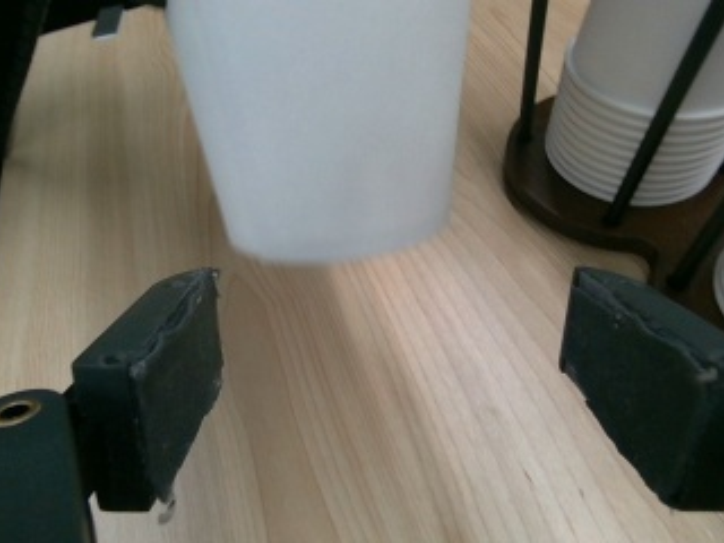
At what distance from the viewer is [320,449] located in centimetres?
18.4

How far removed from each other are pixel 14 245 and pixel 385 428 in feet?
0.75

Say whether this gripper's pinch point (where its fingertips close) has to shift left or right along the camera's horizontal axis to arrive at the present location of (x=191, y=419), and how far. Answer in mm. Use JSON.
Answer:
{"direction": "left", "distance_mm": 35}

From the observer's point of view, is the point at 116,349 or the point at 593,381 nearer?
the point at 116,349

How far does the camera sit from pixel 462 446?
179 millimetres

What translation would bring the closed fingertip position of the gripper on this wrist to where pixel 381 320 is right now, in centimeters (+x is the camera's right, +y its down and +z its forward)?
(0.2, 1.3, 10.1)

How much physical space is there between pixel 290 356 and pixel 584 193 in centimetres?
15.2

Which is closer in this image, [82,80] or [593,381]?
[593,381]

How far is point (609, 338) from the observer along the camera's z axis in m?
0.09

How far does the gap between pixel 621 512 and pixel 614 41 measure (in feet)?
0.54

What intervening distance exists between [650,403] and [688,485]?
0.038 ft

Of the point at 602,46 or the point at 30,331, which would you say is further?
the point at 30,331

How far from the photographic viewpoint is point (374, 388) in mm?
196

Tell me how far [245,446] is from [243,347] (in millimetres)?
43

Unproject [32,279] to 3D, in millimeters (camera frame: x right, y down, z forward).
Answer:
(-171, 4, 249)

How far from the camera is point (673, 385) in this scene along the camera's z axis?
70mm

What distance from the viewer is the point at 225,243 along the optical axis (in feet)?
0.82

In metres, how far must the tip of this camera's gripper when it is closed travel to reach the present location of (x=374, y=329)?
0.10

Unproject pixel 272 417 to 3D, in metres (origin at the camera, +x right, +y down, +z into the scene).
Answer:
(-0.035, 0.058, 0.193)

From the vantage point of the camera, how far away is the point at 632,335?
0.08m

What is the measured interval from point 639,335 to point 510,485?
0.11 metres

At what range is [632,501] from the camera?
0.537 feet

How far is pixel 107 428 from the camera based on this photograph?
0.207ft

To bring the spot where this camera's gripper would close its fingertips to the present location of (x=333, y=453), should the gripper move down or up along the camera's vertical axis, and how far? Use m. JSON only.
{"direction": "down", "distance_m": 0.059}

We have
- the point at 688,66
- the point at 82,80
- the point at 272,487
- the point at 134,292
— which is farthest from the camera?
the point at 82,80

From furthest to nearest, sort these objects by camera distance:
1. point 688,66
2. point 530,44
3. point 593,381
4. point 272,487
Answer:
point 530,44, point 272,487, point 688,66, point 593,381

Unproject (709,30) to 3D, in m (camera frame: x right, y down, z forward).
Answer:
(0.101, -0.070, 0.145)
